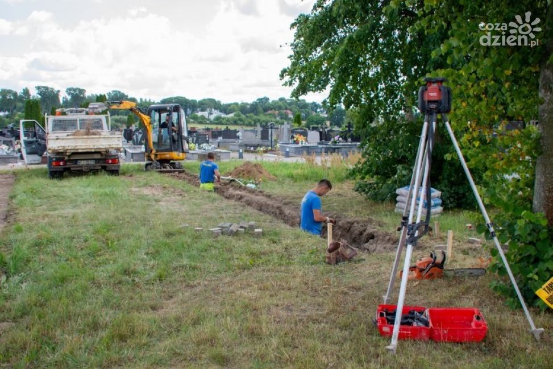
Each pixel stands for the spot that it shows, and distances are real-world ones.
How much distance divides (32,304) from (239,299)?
2050mm

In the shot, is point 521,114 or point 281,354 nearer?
point 281,354

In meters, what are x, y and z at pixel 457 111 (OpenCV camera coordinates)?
(1.86, -0.75, 5.37)

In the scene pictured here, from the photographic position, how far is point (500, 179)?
567cm

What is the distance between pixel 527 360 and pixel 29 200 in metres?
11.5

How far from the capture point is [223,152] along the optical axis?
1109 inches

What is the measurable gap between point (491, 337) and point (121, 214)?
25.0 ft

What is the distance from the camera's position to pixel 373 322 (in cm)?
458

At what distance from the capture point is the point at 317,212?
8.73 meters

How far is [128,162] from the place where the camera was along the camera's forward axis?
26547 millimetres

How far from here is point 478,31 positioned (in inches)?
199

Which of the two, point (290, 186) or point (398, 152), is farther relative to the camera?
point (290, 186)

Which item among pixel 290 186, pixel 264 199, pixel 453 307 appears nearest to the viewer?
pixel 453 307

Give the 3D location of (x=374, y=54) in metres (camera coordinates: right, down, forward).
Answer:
(1.92, -2.55, 10.26)

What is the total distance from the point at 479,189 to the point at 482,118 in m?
0.78

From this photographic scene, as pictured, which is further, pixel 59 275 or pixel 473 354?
pixel 59 275

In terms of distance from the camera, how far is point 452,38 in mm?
4930

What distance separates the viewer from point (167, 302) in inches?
211

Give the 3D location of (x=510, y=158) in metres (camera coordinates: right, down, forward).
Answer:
(2.33, -0.25, 5.20)

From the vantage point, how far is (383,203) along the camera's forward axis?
11.6 metres

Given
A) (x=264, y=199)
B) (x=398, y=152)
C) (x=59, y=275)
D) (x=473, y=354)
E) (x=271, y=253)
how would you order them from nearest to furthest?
(x=473, y=354), (x=59, y=275), (x=271, y=253), (x=398, y=152), (x=264, y=199)

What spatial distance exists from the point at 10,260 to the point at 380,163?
7.51m

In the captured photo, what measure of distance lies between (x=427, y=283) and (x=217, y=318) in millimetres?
2396
